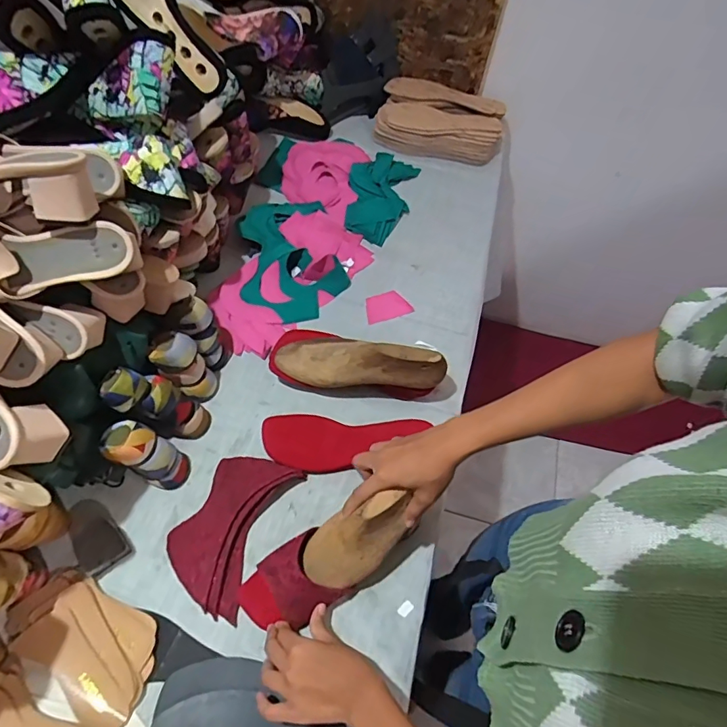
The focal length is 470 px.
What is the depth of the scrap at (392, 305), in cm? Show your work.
Opposite edges: (367, 320), (413, 307)
Physical span ≈ 8.2 cm
Span in pixels = √((413 − 367)² + (320 − 307)²) = 48 px
Depth = focal length × physical span / span in pixels = 470 × 8.2 / 48 = 80.3 cm
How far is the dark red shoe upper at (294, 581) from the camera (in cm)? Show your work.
Opposite edges: (268, 555), (308, 624)
Physical span ≈ 9.5 cm
Span in pixels = √((308 − 268)² + (624 − 555)²) = 80 px
Depth = focal length × physical span / span in pixels = 470 × 9.5 / 80 = 55.8 cm
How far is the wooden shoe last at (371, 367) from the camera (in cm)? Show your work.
Opposite edges: (273, 361), (447, 364)
Physical span ≈ 24.7 cm
Span in pixels = √((447 − 273)² + (364 − 361)²) = 174 px
Depth = focal length × physical span / span in pixels = 470 × 24.7 / 174 = 66.7 cm
